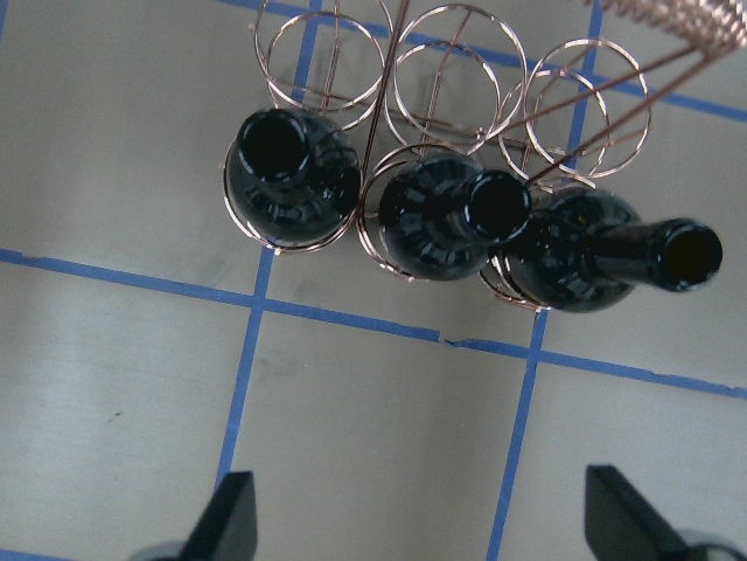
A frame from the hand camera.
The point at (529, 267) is 0.149 metres above the table.
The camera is 0.449 metres above the table.
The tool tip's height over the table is 0.292 metres.
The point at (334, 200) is 0.168 metres above the table.
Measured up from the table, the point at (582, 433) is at 0.000 metres.
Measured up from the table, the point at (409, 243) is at 0.163 metres.
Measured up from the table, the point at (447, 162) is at 0.162 metres.
